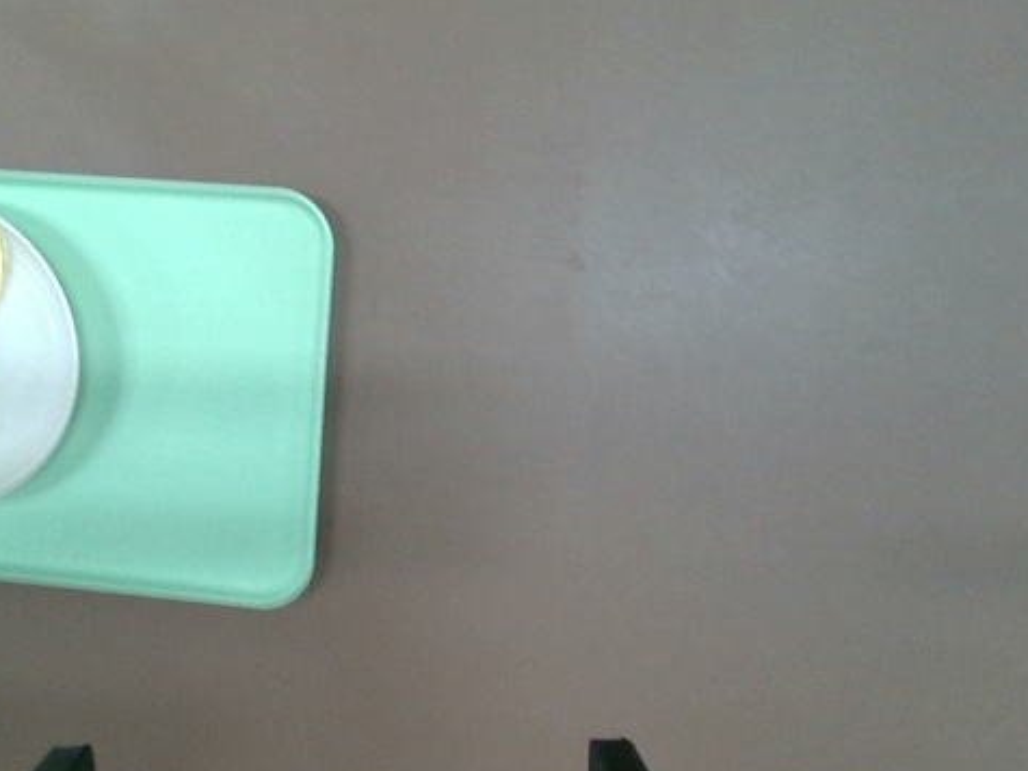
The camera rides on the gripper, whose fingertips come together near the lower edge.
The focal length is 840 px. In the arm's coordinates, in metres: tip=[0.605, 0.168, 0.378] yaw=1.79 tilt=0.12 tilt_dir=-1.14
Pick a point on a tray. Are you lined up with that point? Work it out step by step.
Tray: pixel (202, 401)
Going straight down, the gripper lands at: (443, 460)
Gap right in the picture ≈ -0.156 m
Gap up in the picture ≈ 0.038 m
Picture right, in the arm's axes = (cos(yaw), sin(yaw)) = (cos(1.79), sin(1.79)) = (-0.217, 0.976)
Picture up, in the arm's axes = (-sin(yaw), cos(yaw)) = (-0.976, -0.217)
Move = gap right × picture right + gap up × picture up = -0.156 × (-0.217, 0.976) + 0.038 × (-0.976, -0.217) = (-0.003, -0.161) m
Target = tip + move = (0.605, 0.168) + (-0.003, -0.161) = (0.602, 0.007) m
Length of the move = √((-0.003)² + (-0.161)²) = 0.161 m
Lined up (within 0.02 m)? 0.161 ≥ 0.02, so no
